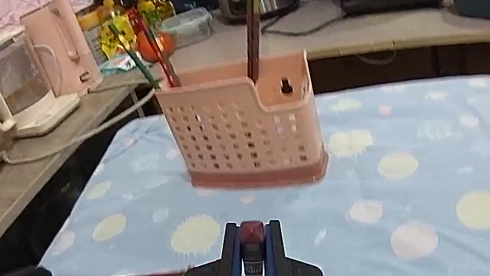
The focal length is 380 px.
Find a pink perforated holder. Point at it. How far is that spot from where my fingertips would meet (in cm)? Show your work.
Where the fingertips would meet: pixel (257, 247), depth ≈ 12.9 cm
Pink perforated holder: pixel (239, 132), depth ≈ 44.6 cm
Ahead = object depth - fingertip depth = 44.6 - 12.9 = 31.7 cm
Right of the fingertips ≈ -1.8 cm
Down from the fingertips ≈ -4.8 cm
Straight-line distance = √(ahead² + right² + down²) = √(31.7² + (-1.8)² + (-4.8)²) = 32.1 cm
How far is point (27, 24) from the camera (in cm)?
73.1
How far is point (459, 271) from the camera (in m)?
0.290
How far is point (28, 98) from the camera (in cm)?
70.4
